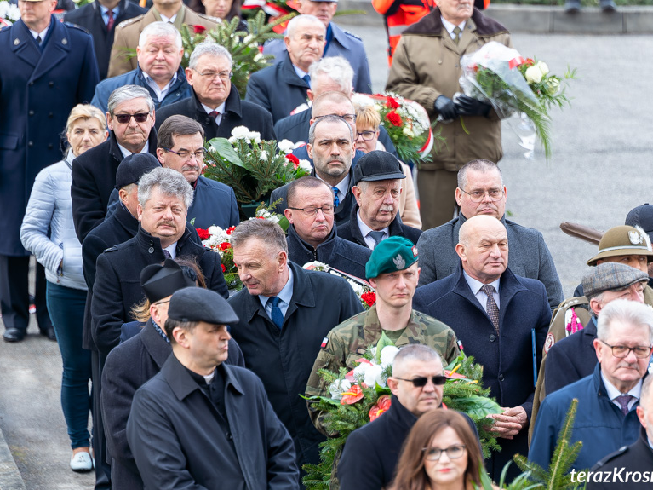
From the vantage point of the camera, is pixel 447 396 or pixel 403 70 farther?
pixel 403 70

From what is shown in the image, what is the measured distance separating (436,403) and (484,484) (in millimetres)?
893

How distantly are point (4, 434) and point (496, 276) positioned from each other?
15.8 ft

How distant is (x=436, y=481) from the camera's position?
9374mm

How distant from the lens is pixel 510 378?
12990 mm

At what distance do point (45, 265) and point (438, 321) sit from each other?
5.07 m

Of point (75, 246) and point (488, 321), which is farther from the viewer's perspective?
point (75, 246)

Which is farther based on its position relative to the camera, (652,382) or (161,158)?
(161,158)

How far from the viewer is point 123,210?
1410 cm

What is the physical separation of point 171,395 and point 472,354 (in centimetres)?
315

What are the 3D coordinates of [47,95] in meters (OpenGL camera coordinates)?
(-2.41, 1.30, -19.93)

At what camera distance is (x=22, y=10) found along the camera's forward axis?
19.6 m

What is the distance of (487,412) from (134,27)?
35.2 ft

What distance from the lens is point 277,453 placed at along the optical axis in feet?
34.8

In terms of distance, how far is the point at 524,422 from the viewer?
12716mm

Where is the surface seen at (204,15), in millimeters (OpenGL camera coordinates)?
(-1226, 2306, -23206)

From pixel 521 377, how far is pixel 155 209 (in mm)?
2302

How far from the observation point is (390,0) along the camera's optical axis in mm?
23342

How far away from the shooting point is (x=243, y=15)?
2706 centimetres

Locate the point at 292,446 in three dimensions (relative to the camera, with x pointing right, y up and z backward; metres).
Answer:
(-0.16, -0.94, -10.78)

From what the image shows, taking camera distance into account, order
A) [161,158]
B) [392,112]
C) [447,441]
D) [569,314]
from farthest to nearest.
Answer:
[392,112] → [161,158] → [569,314] → [447,441]

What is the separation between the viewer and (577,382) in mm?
11068

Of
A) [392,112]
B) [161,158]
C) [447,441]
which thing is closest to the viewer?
[447,441]
